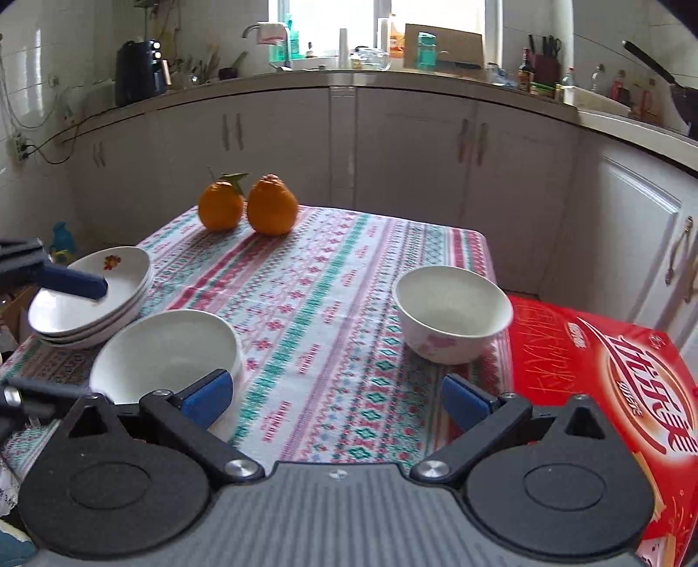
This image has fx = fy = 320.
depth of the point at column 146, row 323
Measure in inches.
9 inches
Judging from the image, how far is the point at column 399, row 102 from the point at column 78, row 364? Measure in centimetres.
103 centimetres
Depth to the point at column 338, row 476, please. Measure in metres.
0.05 metres
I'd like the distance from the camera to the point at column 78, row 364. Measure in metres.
0.26 metres
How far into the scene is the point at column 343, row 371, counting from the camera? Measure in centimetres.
28 centimetres
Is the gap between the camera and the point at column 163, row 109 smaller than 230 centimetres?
Yes
